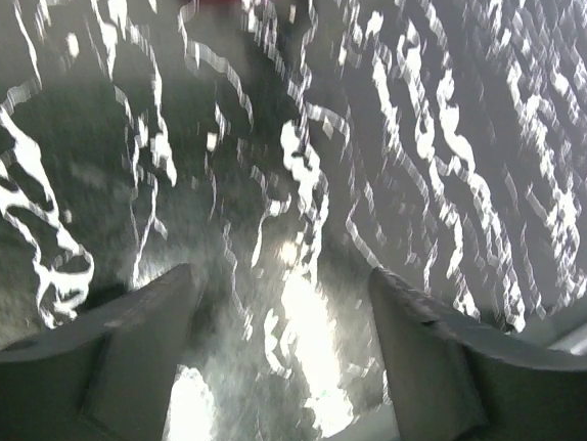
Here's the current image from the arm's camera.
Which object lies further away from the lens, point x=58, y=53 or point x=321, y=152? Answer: Point x=321, y=152
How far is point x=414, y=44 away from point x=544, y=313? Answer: 279 mm
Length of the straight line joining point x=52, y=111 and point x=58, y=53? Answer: 33 mm
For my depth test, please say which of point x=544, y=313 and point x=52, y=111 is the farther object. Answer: Point x=544, y=313
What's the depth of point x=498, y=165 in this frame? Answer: 383 mm
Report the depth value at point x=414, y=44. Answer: 355 mm
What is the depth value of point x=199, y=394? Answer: 214 mm
